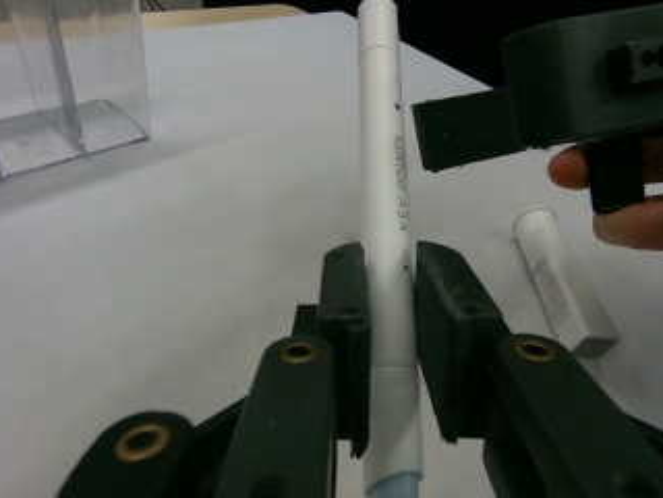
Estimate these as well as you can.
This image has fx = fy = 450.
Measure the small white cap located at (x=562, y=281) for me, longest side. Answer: 91 millimeters
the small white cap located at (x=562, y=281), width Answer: 24 millimeters
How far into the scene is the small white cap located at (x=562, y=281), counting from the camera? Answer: 228 millimeters
